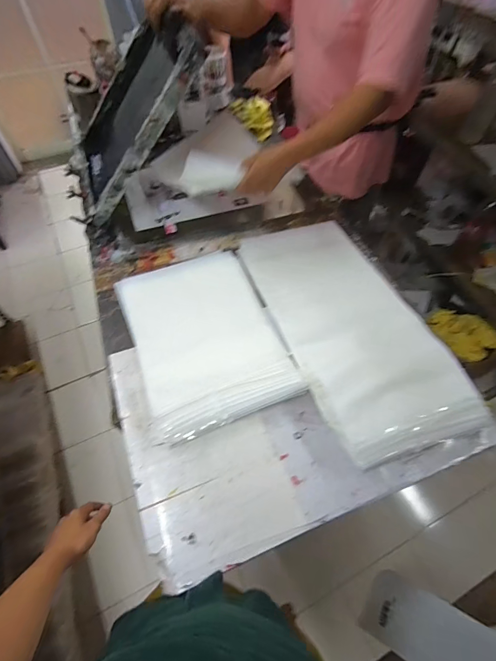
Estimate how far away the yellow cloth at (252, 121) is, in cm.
123.8
